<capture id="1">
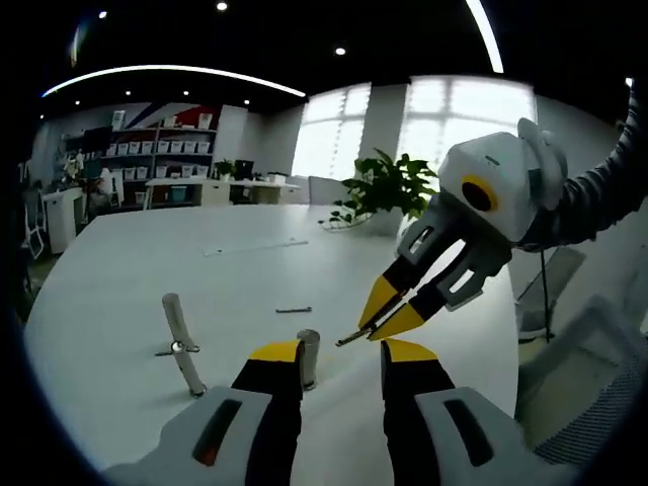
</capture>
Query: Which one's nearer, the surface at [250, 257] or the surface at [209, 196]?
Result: That's the surface at [250, 257].
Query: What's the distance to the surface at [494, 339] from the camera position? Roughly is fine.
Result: Maybe 271 mm.
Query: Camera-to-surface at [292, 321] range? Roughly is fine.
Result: I'd estimate 271 mm.
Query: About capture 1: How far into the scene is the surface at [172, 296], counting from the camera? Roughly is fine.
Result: 160 mm or so.
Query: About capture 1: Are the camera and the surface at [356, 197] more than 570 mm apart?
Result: Yep
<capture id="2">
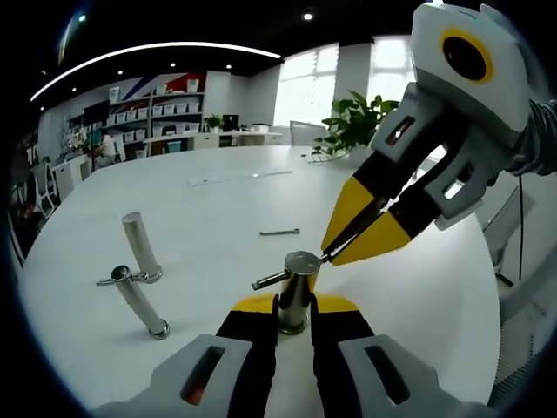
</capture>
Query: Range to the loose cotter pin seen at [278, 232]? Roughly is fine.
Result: About 235 mm.
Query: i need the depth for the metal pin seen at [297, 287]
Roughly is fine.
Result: Approximately 99 mm.
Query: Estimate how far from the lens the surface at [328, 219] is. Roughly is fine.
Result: Roughly 289 mm from the viewpoint.
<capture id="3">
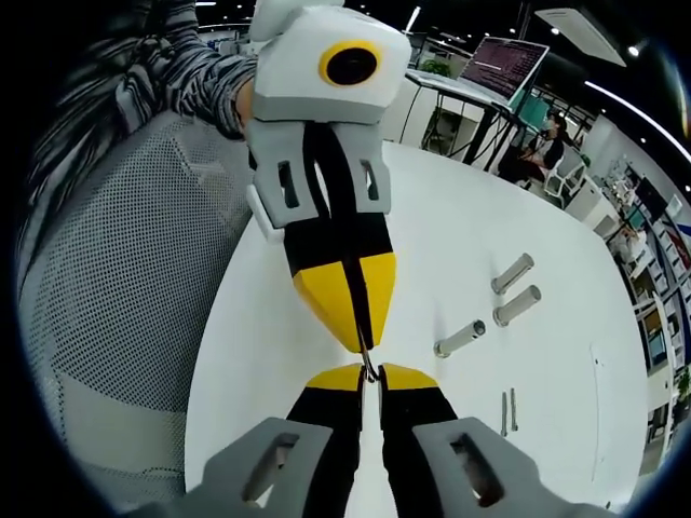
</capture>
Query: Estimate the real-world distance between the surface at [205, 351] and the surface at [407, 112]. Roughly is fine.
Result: Around 1719 mm.
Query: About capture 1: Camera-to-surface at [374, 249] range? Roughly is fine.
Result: About 659 mm.
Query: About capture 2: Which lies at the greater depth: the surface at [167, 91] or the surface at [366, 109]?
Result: Looks like the surface at [167, 91].
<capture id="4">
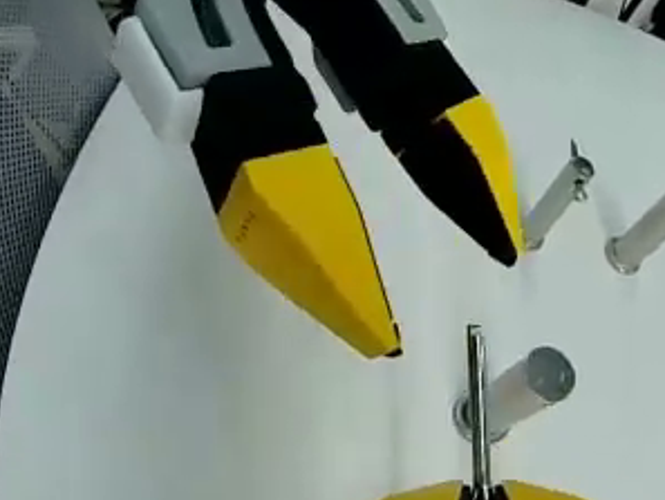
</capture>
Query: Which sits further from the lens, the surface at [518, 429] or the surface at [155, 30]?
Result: It would be the surface at [518, 429].
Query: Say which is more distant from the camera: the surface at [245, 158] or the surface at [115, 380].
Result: I think the surface at [115, 380].
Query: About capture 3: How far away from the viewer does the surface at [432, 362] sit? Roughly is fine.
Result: I'd estimate 194 mm.
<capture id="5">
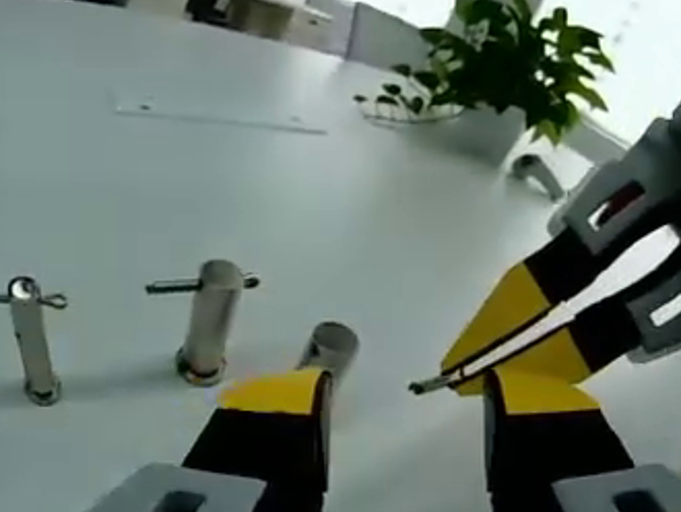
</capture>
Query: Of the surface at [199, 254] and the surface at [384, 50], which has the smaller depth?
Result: The surface at [199, 254], I think.
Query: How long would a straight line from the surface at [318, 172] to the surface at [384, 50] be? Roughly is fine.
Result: Best guess: 1118 mm.
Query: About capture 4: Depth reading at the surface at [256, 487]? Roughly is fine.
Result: The camera is 167 mm from the surface at [256, 487].
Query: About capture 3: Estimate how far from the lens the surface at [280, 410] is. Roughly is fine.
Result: The depth is 148 mm.
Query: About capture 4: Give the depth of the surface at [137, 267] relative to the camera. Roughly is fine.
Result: The surface at [137, 267] sits about 213 mm away.
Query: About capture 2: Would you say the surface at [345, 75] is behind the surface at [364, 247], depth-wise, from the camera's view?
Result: Yep
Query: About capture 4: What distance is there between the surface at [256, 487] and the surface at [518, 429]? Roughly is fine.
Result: Roughly 115 mm in a straight line.
